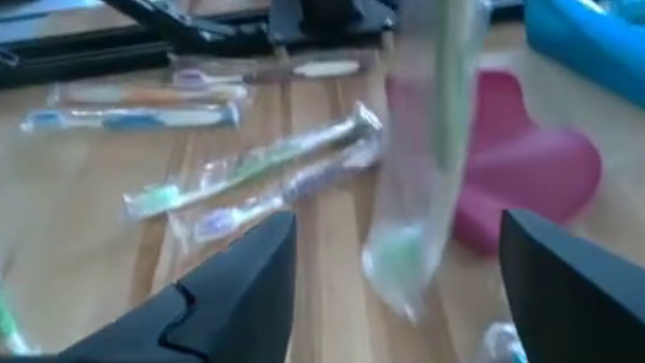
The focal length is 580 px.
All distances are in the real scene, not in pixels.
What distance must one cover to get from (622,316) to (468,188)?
30.6cm

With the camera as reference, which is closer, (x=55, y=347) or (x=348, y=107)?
(x=55, y=347)

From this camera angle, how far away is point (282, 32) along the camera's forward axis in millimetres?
561

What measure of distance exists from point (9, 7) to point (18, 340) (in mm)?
3286

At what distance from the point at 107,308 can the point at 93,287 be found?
23 millimetres

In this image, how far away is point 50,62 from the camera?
0.584 metres

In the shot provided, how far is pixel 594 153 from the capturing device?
361 mm

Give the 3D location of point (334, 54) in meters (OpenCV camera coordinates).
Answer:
(0.012, -0.123, 0.544)

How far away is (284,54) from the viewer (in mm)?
552

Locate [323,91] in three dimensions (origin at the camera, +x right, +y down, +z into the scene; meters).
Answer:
(0.001, -0.081, 0.510)

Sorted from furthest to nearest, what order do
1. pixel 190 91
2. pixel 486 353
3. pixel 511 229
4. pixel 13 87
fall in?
1. pixel 13 87
2. pixel 190 91
3. pixel 486 353
4. pixel 511 229

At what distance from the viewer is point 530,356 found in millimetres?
94

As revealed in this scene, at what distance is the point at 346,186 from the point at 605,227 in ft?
0.565

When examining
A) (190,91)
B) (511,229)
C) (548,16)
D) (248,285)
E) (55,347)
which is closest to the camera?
(248,285)

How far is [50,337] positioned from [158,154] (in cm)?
16.7

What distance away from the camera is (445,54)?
0.100 metres

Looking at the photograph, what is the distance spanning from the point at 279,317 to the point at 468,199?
11.34 inches

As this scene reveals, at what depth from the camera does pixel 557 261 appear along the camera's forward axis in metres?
0.082

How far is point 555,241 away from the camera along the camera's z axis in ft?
0.289

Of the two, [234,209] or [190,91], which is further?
[190,91]

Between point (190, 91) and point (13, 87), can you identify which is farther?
point (13, 87)

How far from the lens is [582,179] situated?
1.166 ft

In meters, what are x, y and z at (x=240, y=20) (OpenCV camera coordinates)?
(-0.087, -0.172, 0.606)
